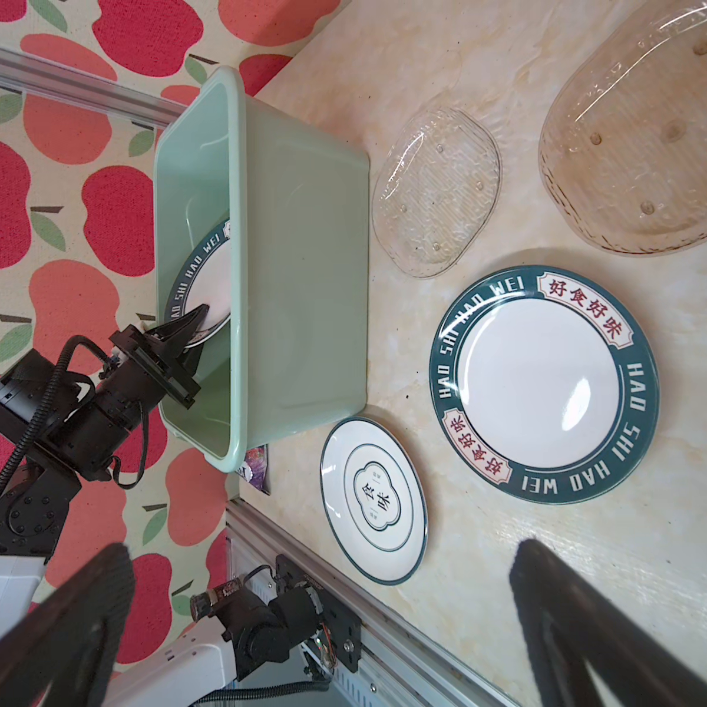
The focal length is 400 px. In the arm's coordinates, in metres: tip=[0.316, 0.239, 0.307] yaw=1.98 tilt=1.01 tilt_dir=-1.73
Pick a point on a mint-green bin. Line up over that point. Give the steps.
Mint-green bin: pixel (245, 165)
Going straight down, the gripper lands at: (652, 418)
Gap right in the image ≈ -0.241 m
Gap up in the image ≈ 0.194 m
Image right, in the arm's axes = (cos(yaw), sin(yaw)) = (cos(1.98), sin(1.98)) = (-0.398, 0.917)
Image up, in the arm's axes = (-sin(yaw), cos(yaw)) = (-0.917, -0.398)
Move = gap right × image right + gap up × image up = -0.241 × (-0.398, 0.917) + 0.194 × (-0.917, -0.398) = (-0.082, -0.298) m
New position = tip + move = (0.316, 0.239) + (-0.082, -0.298) = (0.234, -0.059) m
Distance to move = √((-0.082)² + (-0.298)²) = 0.309 m
Lined up already (within 0.02 m)? 0.309 ≥ 0.02, so no
